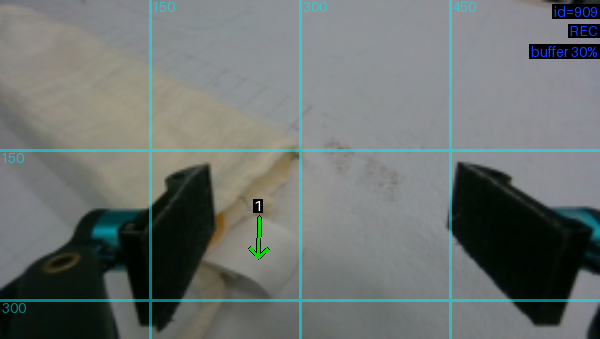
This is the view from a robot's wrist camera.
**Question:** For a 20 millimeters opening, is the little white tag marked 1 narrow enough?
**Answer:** no

